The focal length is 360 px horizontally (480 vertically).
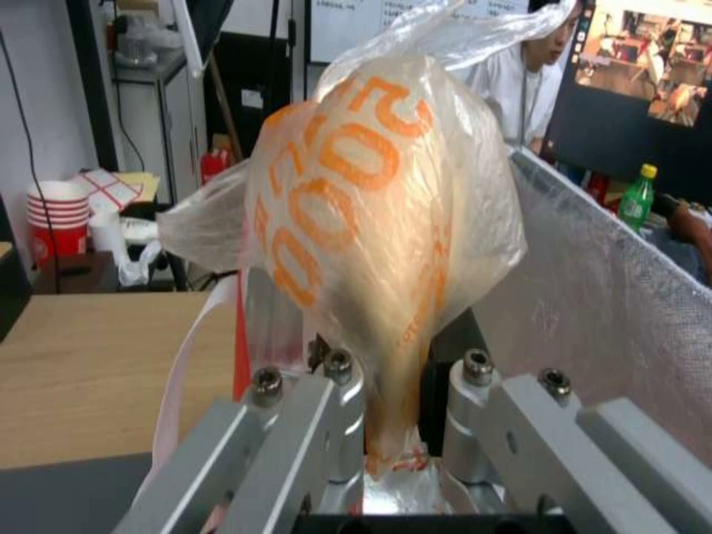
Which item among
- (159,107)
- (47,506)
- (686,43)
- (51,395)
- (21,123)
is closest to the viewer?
(47,506)

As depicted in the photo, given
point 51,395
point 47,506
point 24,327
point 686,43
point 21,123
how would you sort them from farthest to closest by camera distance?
point 686,43 > point 21,123 > point 24,327 > point 51,395 > point 47,506

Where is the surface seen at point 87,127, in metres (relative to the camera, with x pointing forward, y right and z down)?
(1.077, -0.813, -0.316)

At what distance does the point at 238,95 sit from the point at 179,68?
0.743 m

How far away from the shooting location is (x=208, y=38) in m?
0.940

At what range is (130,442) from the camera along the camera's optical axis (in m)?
0.415

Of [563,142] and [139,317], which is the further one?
[563,142]

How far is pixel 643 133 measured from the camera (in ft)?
3.375

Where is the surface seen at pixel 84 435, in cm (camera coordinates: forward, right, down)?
(41.5, -31.6, 14.6)

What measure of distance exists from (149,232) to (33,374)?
576 millimetres

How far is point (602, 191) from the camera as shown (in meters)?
1.151

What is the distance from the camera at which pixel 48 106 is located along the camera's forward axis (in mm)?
896

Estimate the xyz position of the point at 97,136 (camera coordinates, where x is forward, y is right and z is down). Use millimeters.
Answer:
(1077, -782, -296)

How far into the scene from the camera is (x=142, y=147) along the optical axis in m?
1.467

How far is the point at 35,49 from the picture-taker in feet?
2.795

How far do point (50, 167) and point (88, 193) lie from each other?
0.123 meters

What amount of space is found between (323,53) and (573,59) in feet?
4.934

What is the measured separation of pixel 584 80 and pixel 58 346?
1.296m

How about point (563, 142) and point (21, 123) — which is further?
point (563, 142)

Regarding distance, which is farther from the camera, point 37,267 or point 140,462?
point 37,267

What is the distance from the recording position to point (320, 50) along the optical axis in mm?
2162

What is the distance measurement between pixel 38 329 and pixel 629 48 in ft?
4.562

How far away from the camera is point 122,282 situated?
2.948 ft
